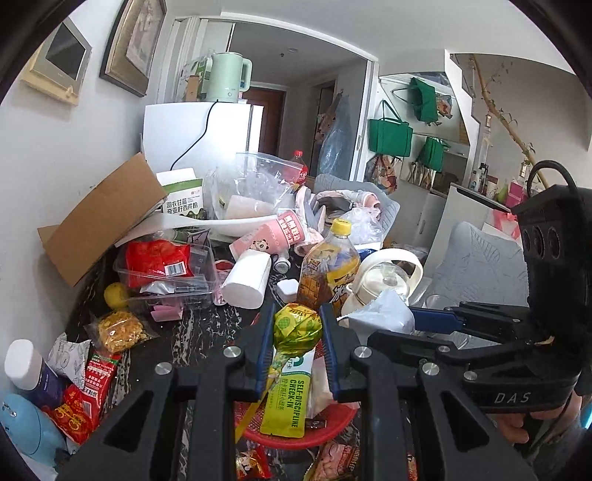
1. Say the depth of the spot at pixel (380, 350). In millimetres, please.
119mm
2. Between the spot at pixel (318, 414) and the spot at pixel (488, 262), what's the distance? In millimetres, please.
646mm
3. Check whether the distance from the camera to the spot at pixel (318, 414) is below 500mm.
Yes
